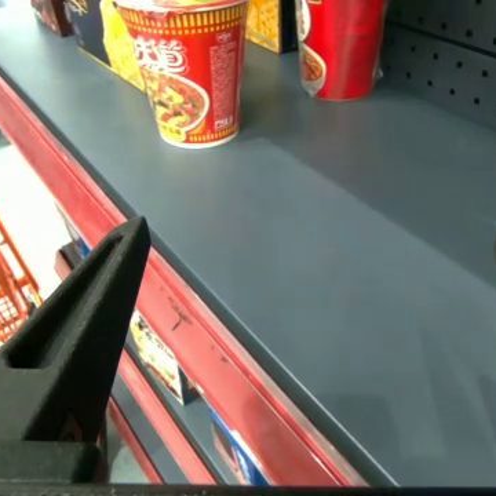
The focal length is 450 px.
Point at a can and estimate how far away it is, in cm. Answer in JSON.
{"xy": [339, 22], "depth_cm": 36.2}
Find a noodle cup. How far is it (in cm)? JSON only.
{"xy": [189, 33], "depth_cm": 28.3}
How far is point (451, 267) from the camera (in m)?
0.253
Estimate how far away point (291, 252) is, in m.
0.260
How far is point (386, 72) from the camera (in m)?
0.448
